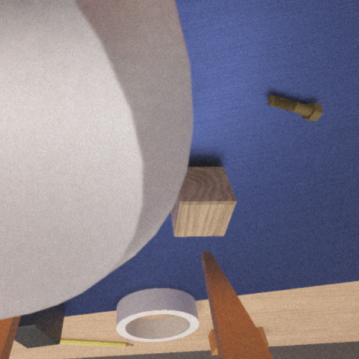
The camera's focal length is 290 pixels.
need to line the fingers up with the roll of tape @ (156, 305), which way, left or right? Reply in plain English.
For alignment with the roll of tape @ (156, 305), the direction of travel is right.
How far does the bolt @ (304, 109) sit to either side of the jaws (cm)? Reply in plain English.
With respect to the gripper tips, the lateral displacement of the bolt @ (304, 109) is 10.4cm right.
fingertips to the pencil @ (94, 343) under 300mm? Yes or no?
No
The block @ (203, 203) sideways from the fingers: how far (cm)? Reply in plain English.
In the left-right direction, the block @ (203, 203) is displaced from the claw by 4.8cm right.
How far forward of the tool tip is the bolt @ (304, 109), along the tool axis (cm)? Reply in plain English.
In the pointing direction, the distance still to close between the jaws and the bolt @ (304, 109) is 7.3cm.
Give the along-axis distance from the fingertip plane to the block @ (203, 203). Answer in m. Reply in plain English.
Along the gripper's pointing direction, the block @ (203, 203) lies ahead of the fingertips by 0.045m.
